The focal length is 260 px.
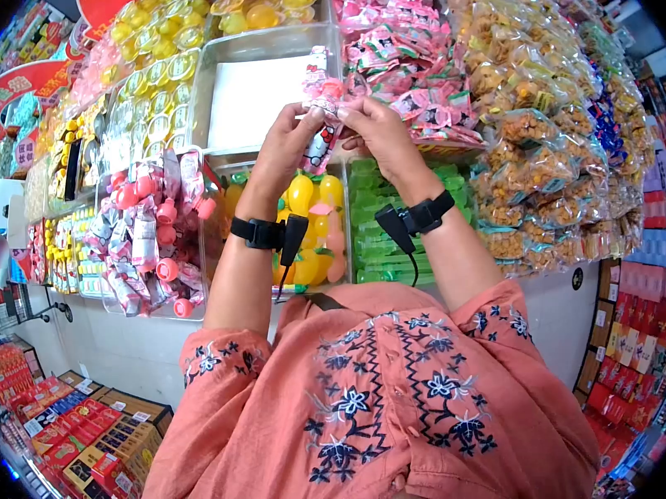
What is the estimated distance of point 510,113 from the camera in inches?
11.61

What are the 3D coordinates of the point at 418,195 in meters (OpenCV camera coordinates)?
(0.104, -0.065, 0.295)

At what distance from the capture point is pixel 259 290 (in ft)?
1.033

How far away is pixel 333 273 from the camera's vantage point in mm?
556

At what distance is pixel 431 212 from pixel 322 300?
0.225 m

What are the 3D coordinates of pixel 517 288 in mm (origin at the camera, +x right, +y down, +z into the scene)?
(243, 51, 270)

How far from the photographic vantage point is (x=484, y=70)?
33.4 centimetres

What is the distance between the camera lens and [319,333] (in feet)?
0.964

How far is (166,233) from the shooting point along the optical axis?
0.319m

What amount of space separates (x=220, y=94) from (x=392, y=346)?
0.606 meters

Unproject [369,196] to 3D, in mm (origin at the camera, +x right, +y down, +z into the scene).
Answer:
(78, -111, 530)

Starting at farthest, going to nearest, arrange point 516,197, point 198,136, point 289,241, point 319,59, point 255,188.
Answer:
point 198,136, point 319,59, point 516,197, point 289,241, point 255,188

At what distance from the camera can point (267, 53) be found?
50.6 centimetres

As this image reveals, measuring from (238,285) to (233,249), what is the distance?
0.046 metres

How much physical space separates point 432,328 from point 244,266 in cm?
23.2

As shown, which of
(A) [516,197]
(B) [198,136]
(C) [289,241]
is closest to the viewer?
(C) [289,241]

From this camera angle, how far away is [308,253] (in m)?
0.532

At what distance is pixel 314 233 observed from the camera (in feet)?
1.815

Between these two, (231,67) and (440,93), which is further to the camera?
(231,67)

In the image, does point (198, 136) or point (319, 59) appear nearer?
point (319, 59)

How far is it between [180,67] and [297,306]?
56.9 centimetres

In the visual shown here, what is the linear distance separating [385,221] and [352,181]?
0.211m

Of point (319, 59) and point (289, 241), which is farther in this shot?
point (319, 59)
